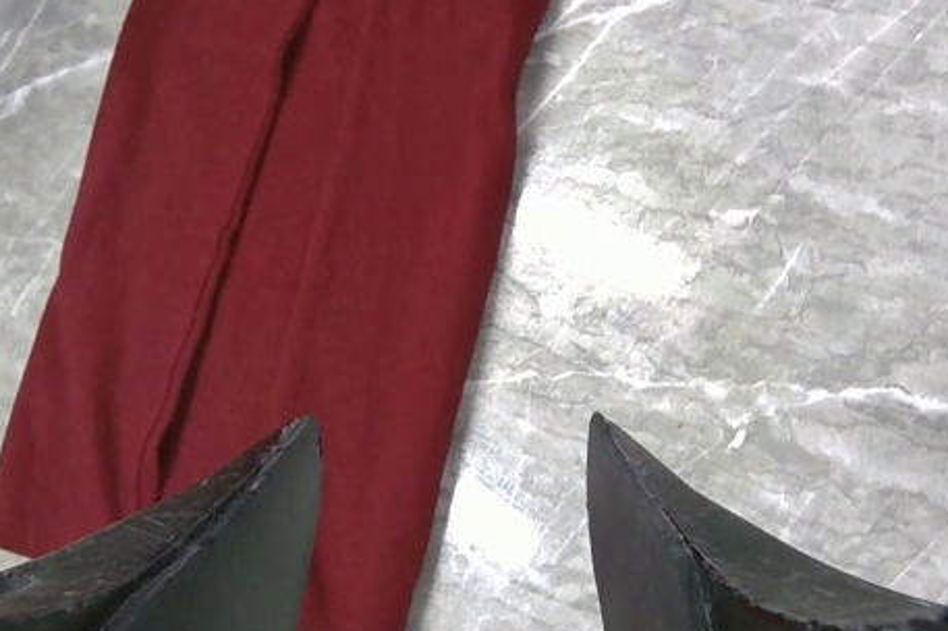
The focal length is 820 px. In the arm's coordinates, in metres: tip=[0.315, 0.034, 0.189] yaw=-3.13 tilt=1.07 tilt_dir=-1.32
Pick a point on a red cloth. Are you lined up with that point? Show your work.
Red cloth: pixel (281, 254)
Where the gripper would land if lowered vertically: (654, 448)
Gap right in the picture ≈ -0.172 m
Gap up in the picture ≈ 0.091 m
Picture right, in the arm's axes = (cos(yaw), sin(yaw)) = (cos(-3.13), sin(-3.13)) = (-1.000, -0.012)
Picture up, in the arm's axes = (-sin(yaw), cos(yaw)) = (0.012, -1.000)
Move = gap right × picture right + gap up × picture up = -0.172 × (-1.000, -0.012) + 0.091 × (0.012, -1.000) = (0.173, -0.089) m
New position = tip + move = (0.315, 0.034) + (0.173, -0.089) = (0.488, -0.055) m
Distance to move = √(0.173² + (-0.089)²) = 0.195 m
Lined up (within 0.02 m)? 0.195 ≥ 0.02, so no
